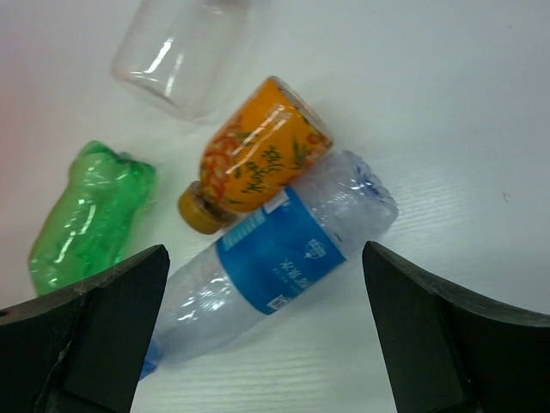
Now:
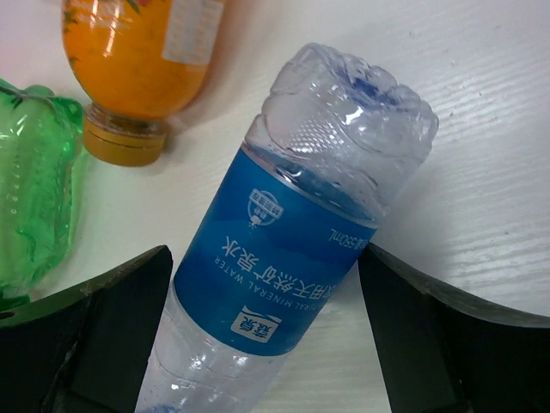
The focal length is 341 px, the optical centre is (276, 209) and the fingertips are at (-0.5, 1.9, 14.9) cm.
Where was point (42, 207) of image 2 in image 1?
[103, 238]
